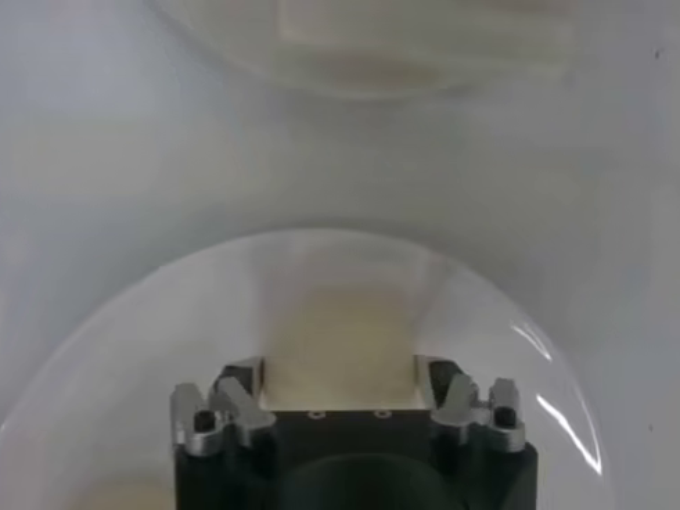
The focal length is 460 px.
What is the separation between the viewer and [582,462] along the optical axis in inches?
9.91

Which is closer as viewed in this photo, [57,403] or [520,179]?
[57,403]

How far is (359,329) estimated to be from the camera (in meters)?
0.249

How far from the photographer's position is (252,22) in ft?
0.786

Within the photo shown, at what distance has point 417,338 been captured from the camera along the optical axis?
0.765ft

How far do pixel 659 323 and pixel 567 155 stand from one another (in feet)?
0.383

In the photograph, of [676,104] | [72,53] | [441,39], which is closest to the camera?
[72,53]

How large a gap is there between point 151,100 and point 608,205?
26.6 cm

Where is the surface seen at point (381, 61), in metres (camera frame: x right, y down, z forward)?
(0.022, -0.105, 0.250)

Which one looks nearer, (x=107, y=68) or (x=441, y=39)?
(x=107, y=68)

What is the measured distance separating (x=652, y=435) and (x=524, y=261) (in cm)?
13.4

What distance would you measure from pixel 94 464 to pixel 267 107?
7.75 inches

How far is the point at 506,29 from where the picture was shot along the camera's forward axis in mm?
269

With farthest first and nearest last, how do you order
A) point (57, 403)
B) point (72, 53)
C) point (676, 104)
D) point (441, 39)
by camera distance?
point (676, 104) → point (441, 39) → point (72, 53) → point (57, 403)

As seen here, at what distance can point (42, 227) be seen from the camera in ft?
0.717

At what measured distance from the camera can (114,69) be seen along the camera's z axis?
0.749ft

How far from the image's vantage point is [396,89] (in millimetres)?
253

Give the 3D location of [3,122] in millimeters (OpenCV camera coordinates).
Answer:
(-167, -66, 217)

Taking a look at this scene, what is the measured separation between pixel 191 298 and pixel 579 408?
0.215 m

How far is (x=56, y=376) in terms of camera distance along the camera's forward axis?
197 millimetres

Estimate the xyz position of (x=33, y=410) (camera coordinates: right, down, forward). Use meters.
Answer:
(-0.137, 0.070, 0.195)

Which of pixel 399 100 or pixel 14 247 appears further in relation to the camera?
pixel 399 100

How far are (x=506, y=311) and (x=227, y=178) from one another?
163 mm
